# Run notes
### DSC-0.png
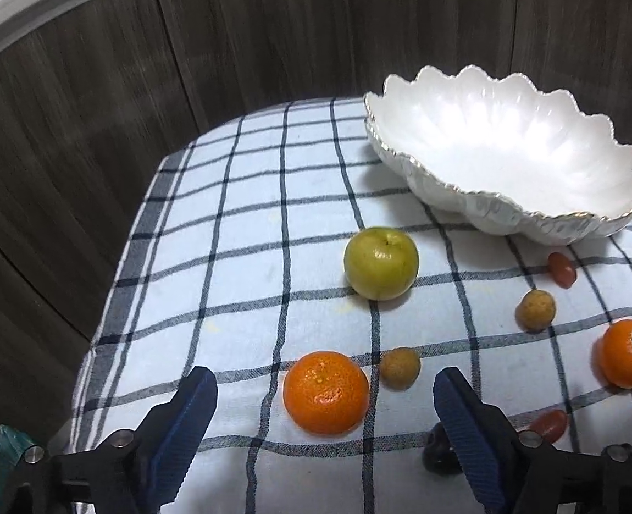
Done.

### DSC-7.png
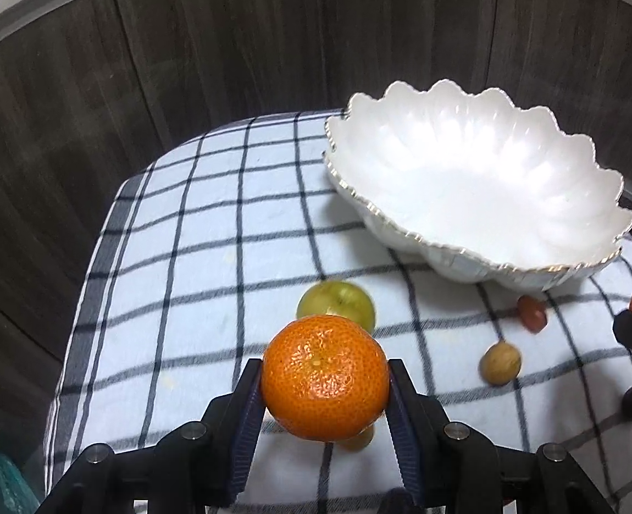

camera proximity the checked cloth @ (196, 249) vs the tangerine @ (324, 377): The tangerine.
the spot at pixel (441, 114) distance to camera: 346 millimetres.
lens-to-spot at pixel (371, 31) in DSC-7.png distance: 585 millimetres.
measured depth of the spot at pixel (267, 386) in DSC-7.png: 99 millimetres.
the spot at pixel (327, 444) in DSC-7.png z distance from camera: 171 millimetres.
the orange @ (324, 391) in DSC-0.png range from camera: 152 millimetres.
